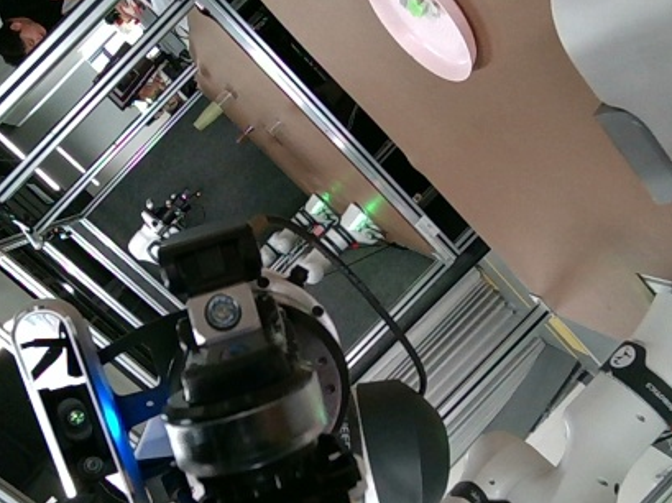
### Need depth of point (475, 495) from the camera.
81.0 centimeters

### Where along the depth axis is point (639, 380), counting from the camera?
80.6 centimeters

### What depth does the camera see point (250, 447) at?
24.9 centimeters

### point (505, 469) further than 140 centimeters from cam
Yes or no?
No

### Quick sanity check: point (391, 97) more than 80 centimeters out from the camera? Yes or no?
Yes

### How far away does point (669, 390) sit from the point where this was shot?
79.7 centimeters

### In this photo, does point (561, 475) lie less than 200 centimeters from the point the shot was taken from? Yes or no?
Yes

